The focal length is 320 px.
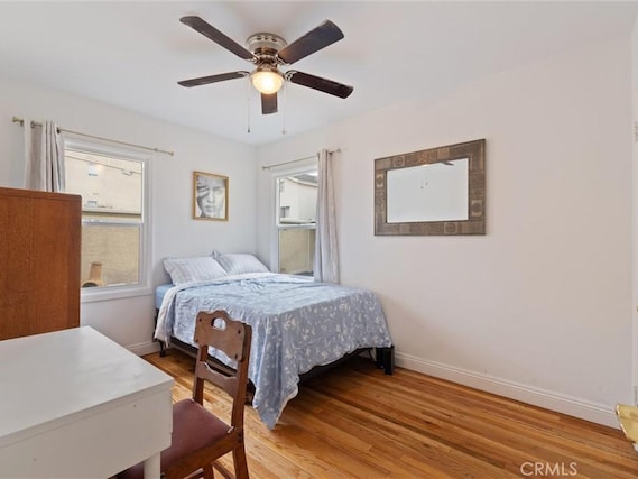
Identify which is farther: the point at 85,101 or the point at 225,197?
the point at 225,197

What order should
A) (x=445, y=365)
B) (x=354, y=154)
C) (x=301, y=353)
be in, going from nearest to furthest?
1. (x=301, y=353)
2. (x=445, y=365)
3. (x=354, y=154)

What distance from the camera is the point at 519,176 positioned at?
2.36 meters

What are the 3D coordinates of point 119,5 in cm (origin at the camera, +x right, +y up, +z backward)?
(-109, 128, -171)

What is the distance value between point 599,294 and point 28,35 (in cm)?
399

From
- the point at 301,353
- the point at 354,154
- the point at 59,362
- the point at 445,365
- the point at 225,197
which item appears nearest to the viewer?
the point at 59,362

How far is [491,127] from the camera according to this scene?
2493 millimetres

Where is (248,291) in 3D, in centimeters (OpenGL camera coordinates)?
(-64, -47, -286)

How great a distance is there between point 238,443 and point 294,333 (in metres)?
0.93

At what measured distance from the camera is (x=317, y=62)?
228 cm

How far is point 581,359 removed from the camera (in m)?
2.13

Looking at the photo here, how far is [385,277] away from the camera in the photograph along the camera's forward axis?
121 inches

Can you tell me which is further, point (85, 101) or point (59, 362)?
point (85, 101)

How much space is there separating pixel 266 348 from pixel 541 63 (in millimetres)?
2747

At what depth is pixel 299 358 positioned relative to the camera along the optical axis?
7.19ft

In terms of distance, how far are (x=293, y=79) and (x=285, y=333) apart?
1662 mm

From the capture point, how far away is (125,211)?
3179 millimetres

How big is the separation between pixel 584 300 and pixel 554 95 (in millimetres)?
1401

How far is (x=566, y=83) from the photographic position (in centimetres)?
218

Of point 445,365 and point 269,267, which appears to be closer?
point 445,365

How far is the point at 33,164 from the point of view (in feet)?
8.24

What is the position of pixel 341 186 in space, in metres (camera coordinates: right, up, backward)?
(0.24, 0.57, -3.40)

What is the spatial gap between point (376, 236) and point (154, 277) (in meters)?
2.36
